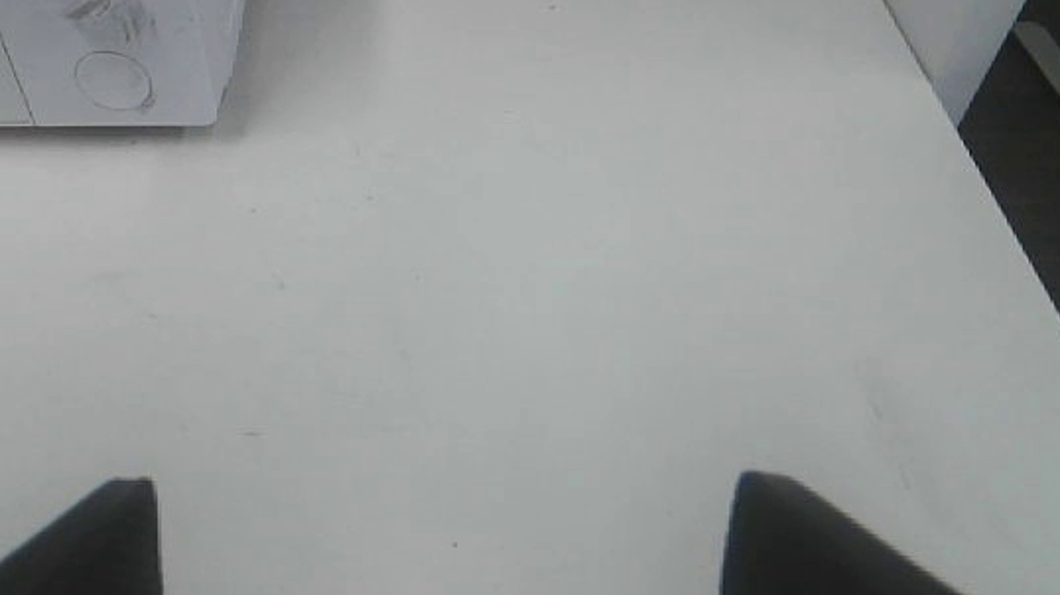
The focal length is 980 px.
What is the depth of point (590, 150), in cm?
52.5
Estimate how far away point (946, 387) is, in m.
0.428
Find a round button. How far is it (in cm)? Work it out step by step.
Pixel: (115, 81)
Edges: (77, 80), (150, 80)
Size in pixels = 150 - 77 = 73 px
True size: about 3.5 cm
Distance from the camera = focal length * true size / size in pixels = 980 * 3.5 / 73 = 47.0 cm
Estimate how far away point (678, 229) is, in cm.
48.8
